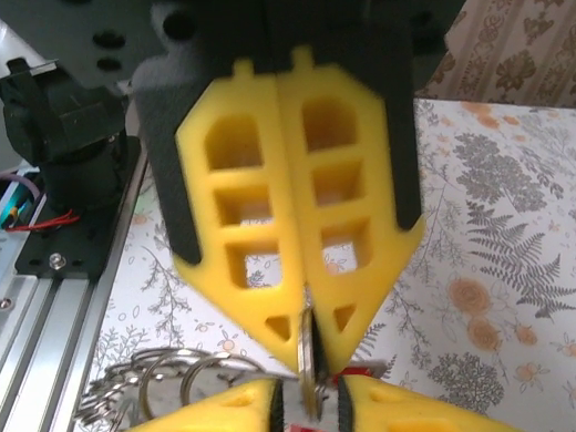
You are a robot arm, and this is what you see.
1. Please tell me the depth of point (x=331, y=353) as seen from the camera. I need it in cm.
9.0 cm
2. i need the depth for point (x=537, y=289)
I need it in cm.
40.4 cm
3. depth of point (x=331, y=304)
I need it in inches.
3.5 in
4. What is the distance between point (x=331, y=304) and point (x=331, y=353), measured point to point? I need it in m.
0.011 m
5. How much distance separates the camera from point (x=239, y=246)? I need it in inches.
3.4 in
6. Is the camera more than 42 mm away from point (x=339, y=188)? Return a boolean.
true
